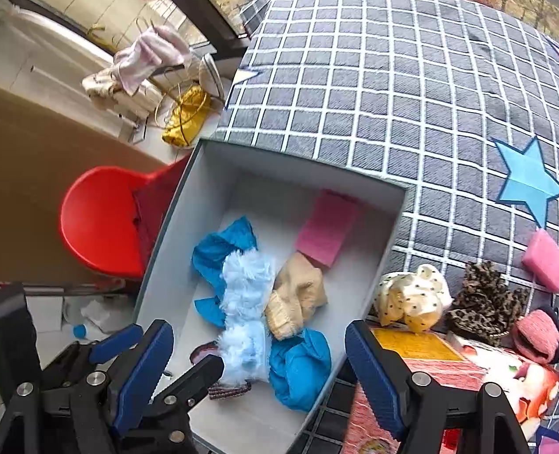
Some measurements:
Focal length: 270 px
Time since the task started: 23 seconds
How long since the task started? It has been 23 seconds since the task started.
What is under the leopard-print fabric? A dark checked cloth with white lines is under it.
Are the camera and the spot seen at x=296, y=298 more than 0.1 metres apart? yes
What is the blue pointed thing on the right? It is a blue star shape.
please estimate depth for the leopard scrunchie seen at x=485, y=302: around 0.211 metres
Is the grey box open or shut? The grey box is open.
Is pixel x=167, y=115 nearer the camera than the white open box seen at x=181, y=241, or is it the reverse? the white open box seen at x=181, y=241
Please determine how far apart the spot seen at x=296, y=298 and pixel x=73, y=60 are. around 1.265 metres
